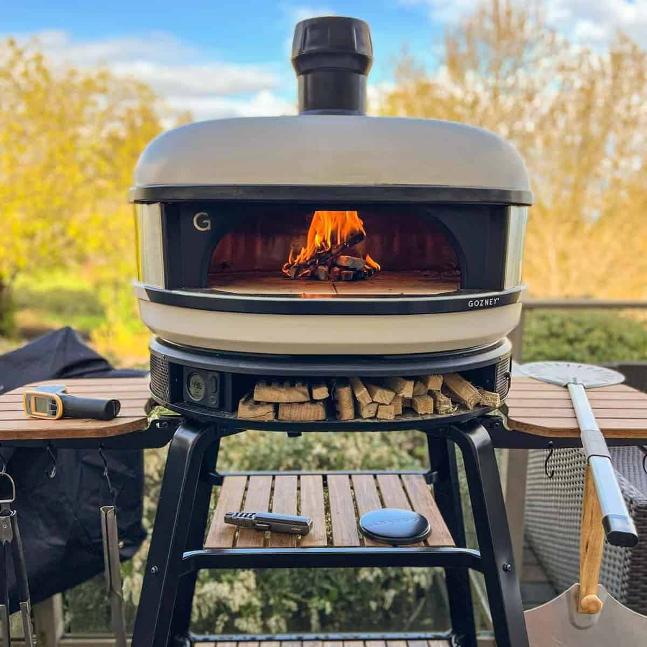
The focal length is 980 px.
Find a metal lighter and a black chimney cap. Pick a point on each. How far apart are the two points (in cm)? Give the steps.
Metal lighter: pixel (271, 522), depth ≈ 191.5 cm
Black chimney cap: pixel (332, 63), depth ≈ 185.2 cm
Gap across the image ≈ 88.4 cm
Depth gap = 191.5 − 185.2 = 6.3 cm
Total distance = √(gap across the image² + depth gap²) = √(88.4² + 6.3²) = 88.6 cm
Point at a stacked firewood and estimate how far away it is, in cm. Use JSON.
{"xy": [364, 398], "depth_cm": 169.8}
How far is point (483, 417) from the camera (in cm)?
183.0
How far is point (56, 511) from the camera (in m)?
2.109
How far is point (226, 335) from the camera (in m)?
1.714
